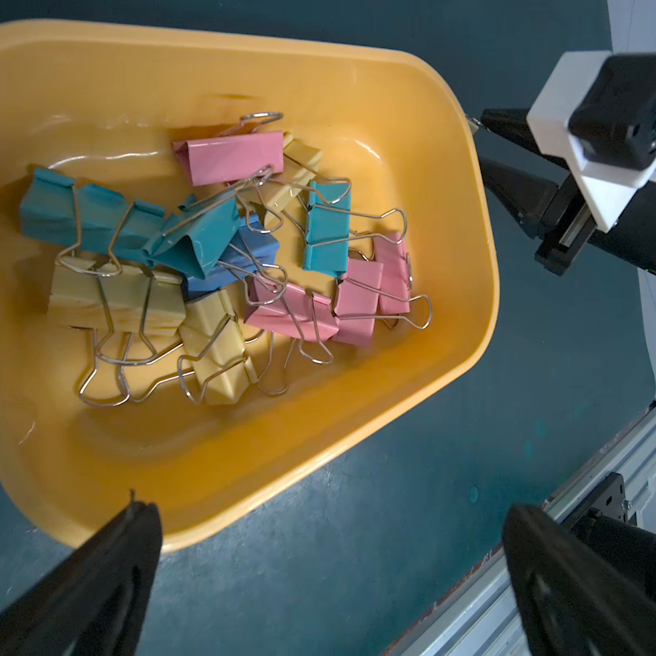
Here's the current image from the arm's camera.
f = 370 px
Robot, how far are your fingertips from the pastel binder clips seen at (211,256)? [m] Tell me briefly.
My estimate: 0.112 meters.
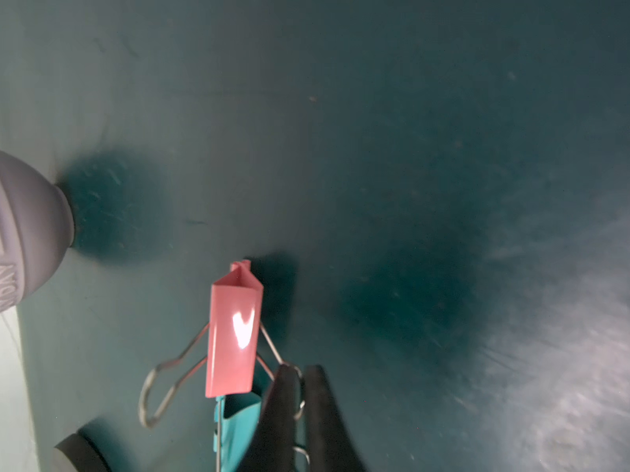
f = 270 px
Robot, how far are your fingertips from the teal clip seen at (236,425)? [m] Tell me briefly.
My estimate: 0.063 meters.
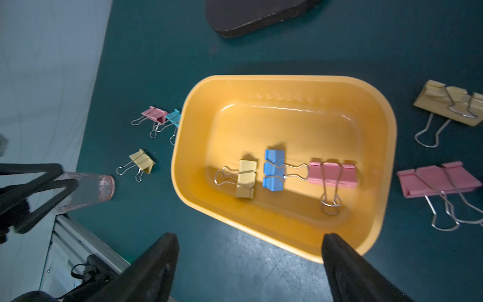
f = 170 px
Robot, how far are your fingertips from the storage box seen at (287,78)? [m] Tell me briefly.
My estimate: 0.161 meters.
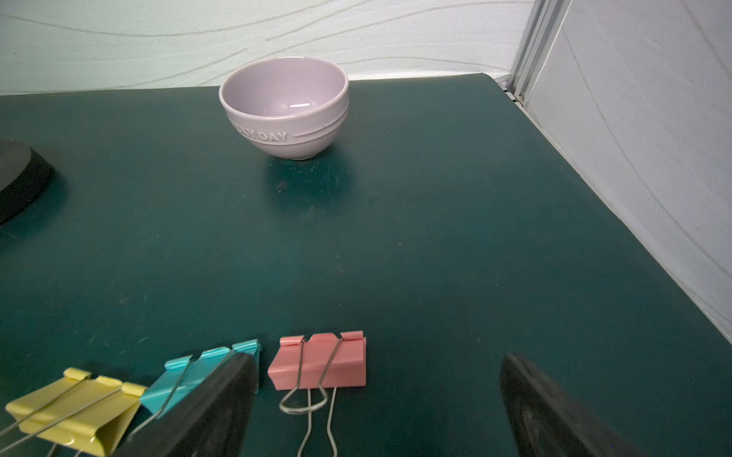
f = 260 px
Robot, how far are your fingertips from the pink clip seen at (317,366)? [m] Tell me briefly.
My estimate: 0.065 meters.
